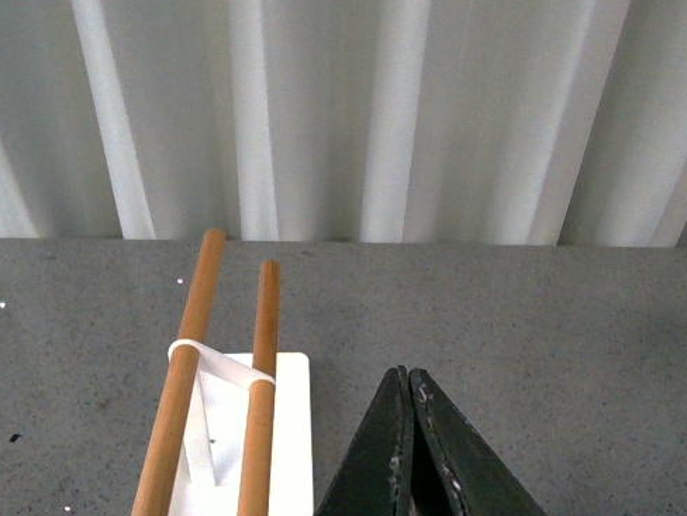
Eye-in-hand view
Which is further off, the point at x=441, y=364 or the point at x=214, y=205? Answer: the point at x=214, y=205
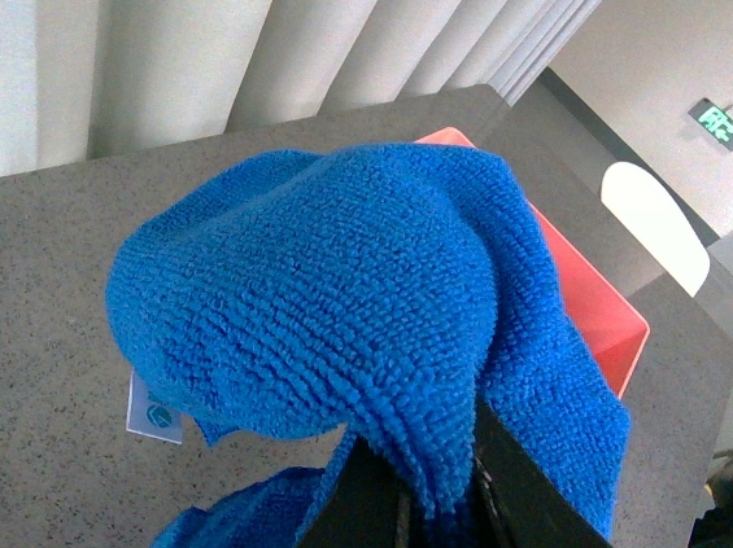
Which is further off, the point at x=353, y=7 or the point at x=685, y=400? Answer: the point at x=685, y=400
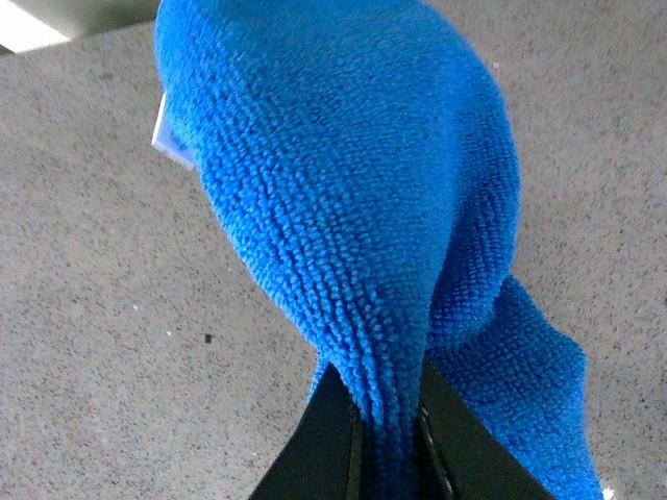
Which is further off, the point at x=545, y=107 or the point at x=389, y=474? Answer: the point at x=545, y=107
